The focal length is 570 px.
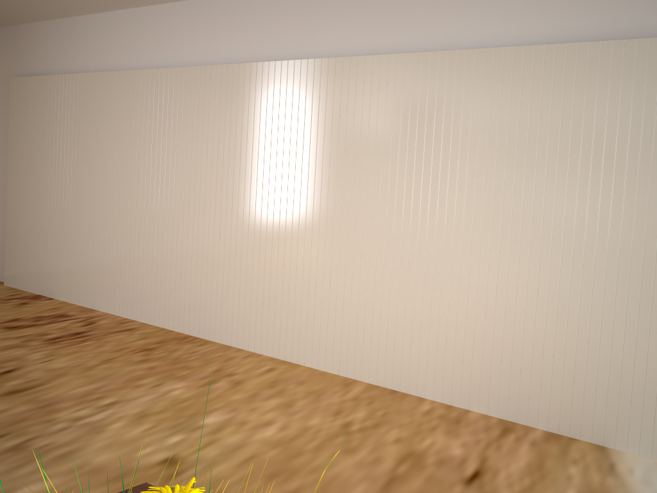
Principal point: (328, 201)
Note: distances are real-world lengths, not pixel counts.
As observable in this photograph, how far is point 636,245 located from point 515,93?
0.94m

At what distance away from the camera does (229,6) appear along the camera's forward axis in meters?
3.99

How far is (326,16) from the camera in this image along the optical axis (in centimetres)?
359

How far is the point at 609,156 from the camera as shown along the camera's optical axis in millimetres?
2711

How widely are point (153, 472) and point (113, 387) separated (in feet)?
3.13

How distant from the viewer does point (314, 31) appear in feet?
11.9

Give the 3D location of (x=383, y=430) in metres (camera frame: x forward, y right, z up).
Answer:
(2.78, 0.27, -1.12)

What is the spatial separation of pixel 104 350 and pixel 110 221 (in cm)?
123

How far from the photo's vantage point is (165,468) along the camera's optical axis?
2.32 m

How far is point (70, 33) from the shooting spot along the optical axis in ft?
16.1

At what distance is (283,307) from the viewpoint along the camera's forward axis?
370 cm

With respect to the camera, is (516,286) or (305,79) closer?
(516,286)

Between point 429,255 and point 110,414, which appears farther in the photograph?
point 429,255

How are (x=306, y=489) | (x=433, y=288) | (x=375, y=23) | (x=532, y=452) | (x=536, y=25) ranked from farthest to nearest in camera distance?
1. (x=375, y=23)
2. (x=433, y=288)
3. (x=536, y=25)
4. (x=532, y=452)
5. (x=306, y=489)

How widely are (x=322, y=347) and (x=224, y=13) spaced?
2398 mm

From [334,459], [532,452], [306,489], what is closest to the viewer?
[306,489]

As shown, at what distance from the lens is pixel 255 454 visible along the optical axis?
2478 mm

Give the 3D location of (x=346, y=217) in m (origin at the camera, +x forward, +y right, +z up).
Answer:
(3.45, 0.11, -0.10)

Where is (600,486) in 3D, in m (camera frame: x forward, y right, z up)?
(2.38, 1.14, -1.19)

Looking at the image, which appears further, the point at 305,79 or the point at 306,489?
the point at 305,79

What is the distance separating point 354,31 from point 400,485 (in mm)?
2501

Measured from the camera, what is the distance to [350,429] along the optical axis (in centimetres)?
277

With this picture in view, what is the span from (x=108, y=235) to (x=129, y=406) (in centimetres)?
201
